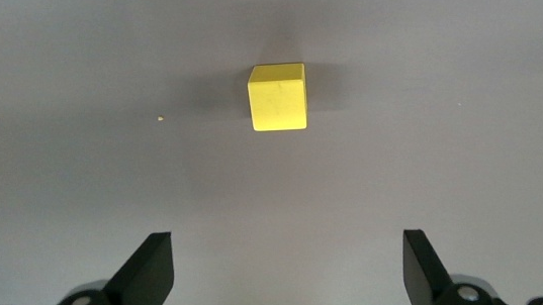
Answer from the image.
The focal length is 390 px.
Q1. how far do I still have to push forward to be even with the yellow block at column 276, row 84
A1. ~18.1 centimetres

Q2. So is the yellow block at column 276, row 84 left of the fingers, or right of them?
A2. left

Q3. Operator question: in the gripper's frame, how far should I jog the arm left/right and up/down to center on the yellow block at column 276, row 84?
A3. left 2.0 centimetres and up 4.9 centimetres

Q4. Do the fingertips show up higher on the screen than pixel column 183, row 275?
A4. yes

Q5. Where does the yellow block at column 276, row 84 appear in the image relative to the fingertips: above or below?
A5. above

